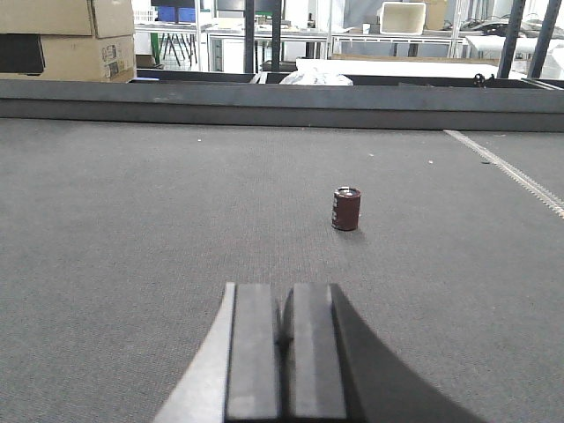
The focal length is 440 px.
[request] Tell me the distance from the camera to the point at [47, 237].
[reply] 47.5 cm
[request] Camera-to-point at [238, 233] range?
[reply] 49.5 cm
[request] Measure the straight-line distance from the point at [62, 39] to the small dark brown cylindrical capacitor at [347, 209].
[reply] 77.3 cm
